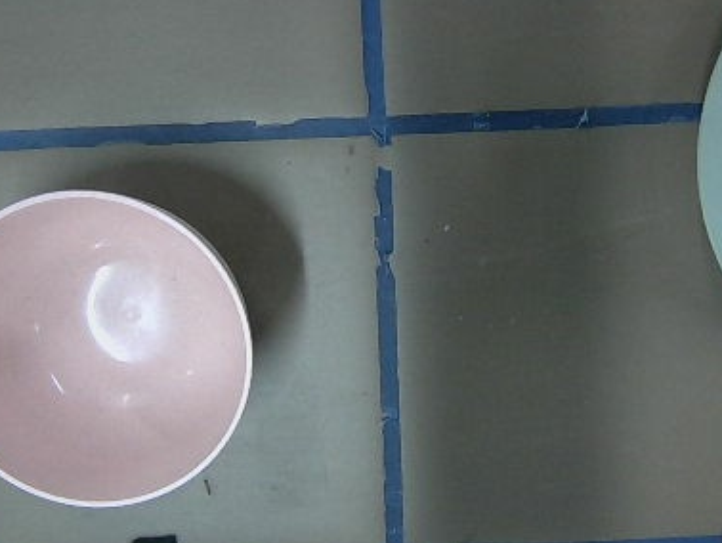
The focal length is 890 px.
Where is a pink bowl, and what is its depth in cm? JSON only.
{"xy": [88, 339], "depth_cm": 46.1}
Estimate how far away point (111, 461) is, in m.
0.435
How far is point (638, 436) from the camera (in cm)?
47.8
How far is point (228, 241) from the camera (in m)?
0.463
